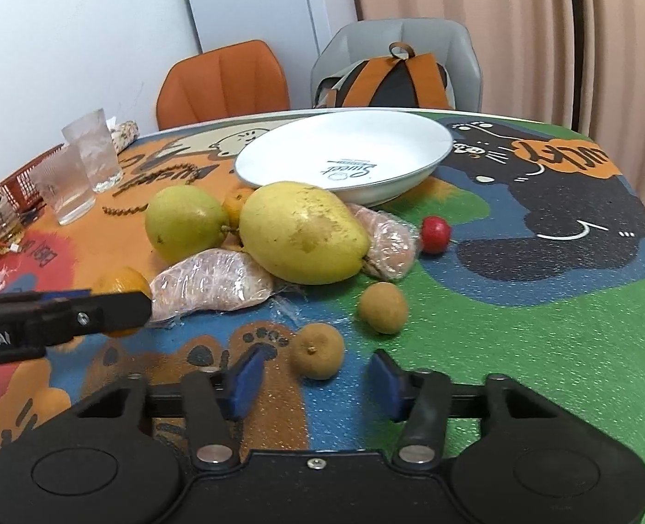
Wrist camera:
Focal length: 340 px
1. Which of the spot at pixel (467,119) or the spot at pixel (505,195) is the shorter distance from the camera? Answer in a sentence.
From the camera's viewpoint, the closer of the spot at pixel (467,119) and the spot at pixel (505,195) is the spot at pixel (505,195).
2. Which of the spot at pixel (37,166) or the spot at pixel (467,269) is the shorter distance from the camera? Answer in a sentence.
From the camera's viewpoint, the closer of the spot at pixel (37,166) and the spot at pixel (467,269) is the spot at pixel (467,269).
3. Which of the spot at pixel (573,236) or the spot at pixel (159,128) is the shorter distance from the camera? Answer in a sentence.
From the camera's viewpoint, the closer of the spot at pixel (573,236) and the spot at pixel (159,128) is the spot at pixel (573,236).
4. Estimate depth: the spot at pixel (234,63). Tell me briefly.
The depth of the spot at pixel (234,63) is 1054mm.
